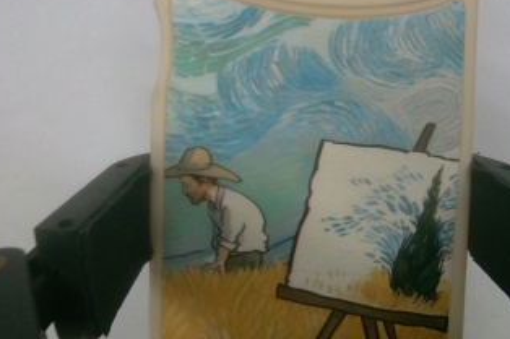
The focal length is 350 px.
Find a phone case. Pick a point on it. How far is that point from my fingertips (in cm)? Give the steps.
Where the fingertips would meet: at (303, 164), depth ≈ 11.2 cm
Phone case: at (312, 112), depth ≈ 7.5 cm
Forward = object depth - fingertip depth = 7.5 - 11.2 = -3.7 cm
Right of the fingertips ≈ -0.1 cm
Down from the fingertips ≈ -1.3 cm
Straight-line distance = √(forward² + right² + down²) = √((-3.7)² + (-0.1)² + (-1.3)²) = 3.9 cm
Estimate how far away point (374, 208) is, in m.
0.08
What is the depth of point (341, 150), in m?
0.08
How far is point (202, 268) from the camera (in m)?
0.08
